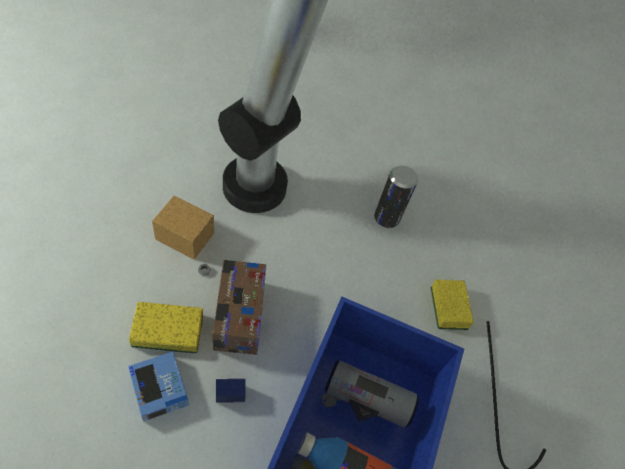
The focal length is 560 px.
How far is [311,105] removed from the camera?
1293 millimetres

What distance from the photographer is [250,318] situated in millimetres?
898

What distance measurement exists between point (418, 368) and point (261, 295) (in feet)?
0.956

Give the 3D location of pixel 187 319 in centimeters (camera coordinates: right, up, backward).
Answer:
(-20.8, -14.2, -92.5)

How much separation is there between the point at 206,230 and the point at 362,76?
0.610 m

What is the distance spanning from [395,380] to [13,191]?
2.620 ft

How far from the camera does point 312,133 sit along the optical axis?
1243mm

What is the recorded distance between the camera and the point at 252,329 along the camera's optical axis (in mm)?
887

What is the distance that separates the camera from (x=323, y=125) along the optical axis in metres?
1.261

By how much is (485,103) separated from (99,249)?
95.1 cm

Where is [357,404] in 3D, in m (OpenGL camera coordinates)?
(0.067, -0.252, -0.840)

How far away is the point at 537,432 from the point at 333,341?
0.356 m

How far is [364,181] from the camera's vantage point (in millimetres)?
1184

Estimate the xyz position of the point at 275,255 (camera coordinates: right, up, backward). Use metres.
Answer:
(-0.069, -0.040, -1.051)

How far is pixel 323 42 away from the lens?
142.9 cm

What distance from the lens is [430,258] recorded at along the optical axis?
3.592ft

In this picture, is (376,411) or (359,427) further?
(359,427)

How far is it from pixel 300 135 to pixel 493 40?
0.653 metres

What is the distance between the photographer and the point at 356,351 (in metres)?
0.962
